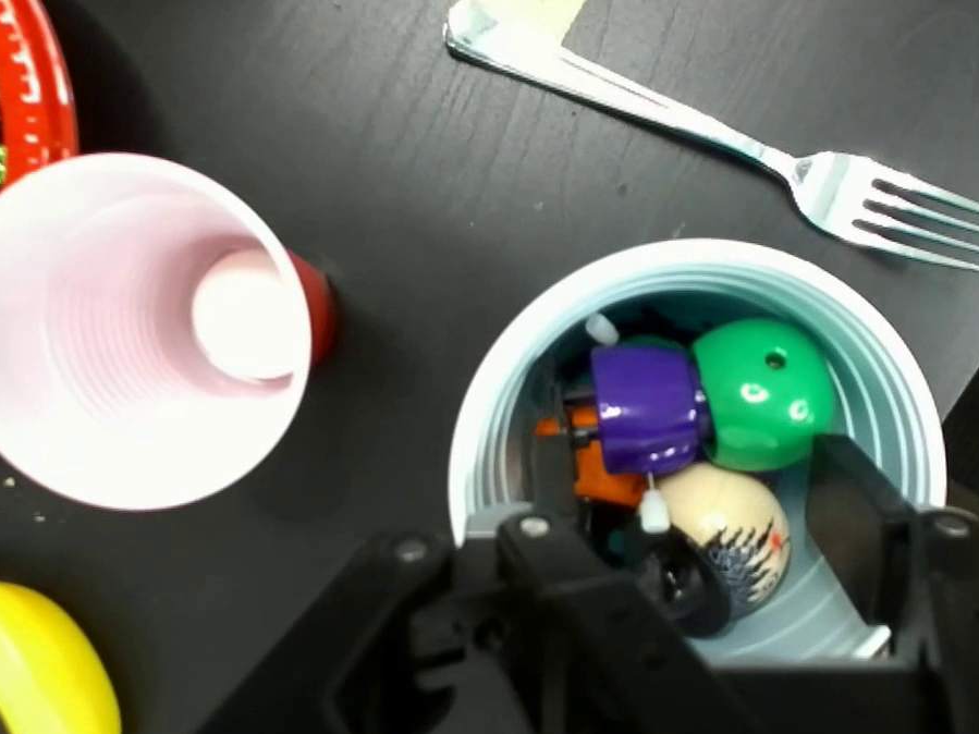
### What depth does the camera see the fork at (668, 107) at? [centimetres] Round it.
26 centimetres

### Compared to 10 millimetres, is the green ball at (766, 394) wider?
yep

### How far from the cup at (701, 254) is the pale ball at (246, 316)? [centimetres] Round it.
16 centimetres

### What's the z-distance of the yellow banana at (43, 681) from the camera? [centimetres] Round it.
26 centimetres

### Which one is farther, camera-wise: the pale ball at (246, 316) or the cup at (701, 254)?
the pale ball

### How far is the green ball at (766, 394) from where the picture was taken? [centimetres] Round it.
16 centimetres

